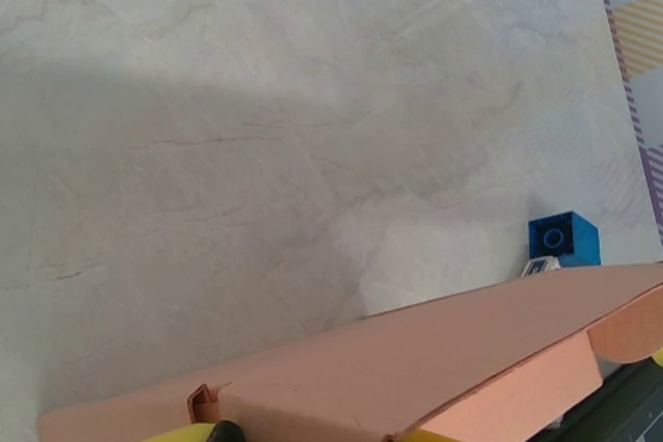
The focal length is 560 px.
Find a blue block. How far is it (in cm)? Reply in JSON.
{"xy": [565, 235], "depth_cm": 36.9}
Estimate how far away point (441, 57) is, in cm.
36.2
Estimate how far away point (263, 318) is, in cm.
22.9
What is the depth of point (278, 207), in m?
0.246
